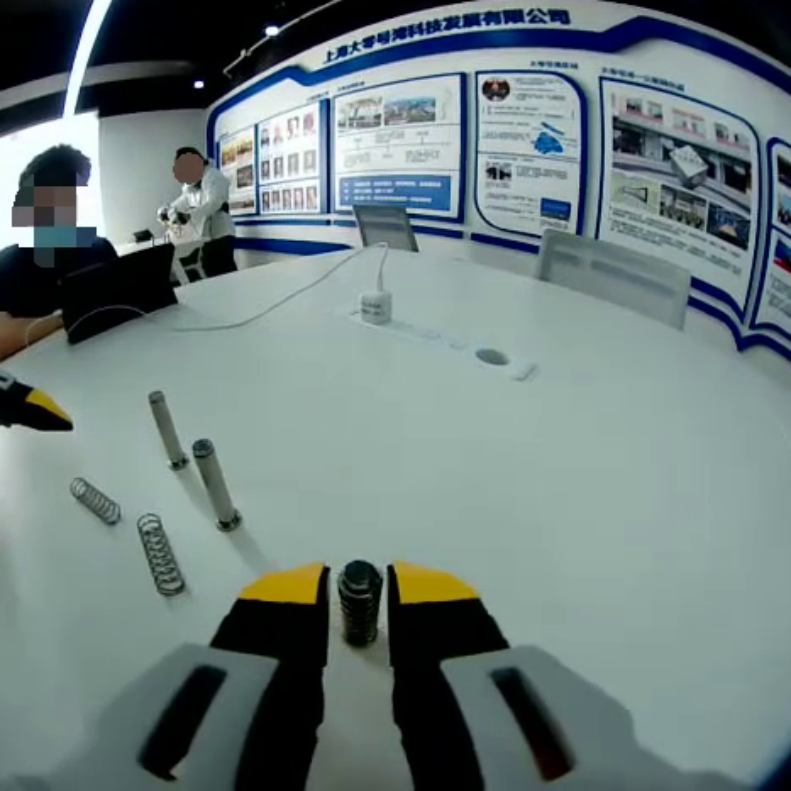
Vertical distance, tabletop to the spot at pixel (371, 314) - 1.7 cm
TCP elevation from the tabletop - 4.6 cm
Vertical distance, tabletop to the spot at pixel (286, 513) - 0.0 cm
